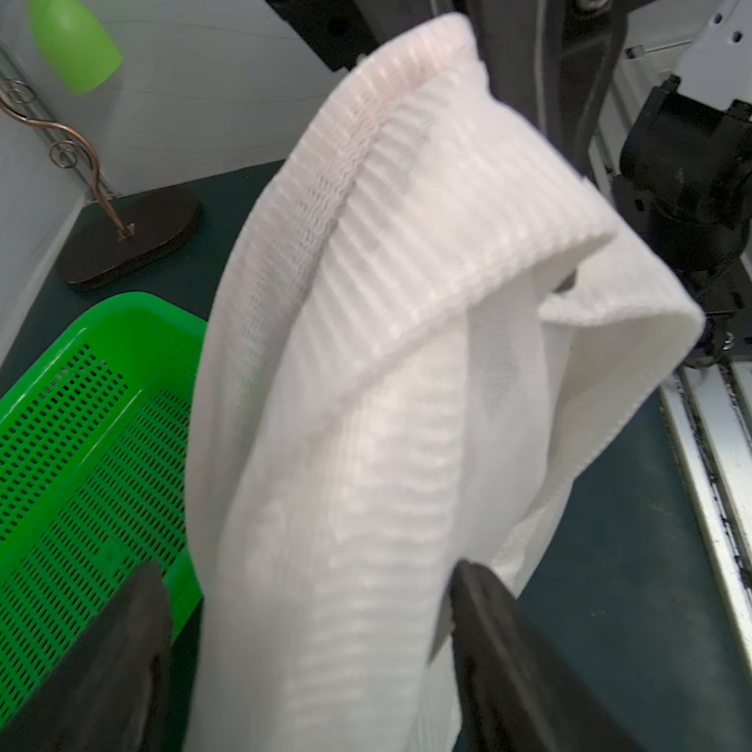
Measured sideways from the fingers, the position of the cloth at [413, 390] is 1.3 cm to the right.
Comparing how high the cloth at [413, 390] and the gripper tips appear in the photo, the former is higher.
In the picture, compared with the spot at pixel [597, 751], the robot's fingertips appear higher.
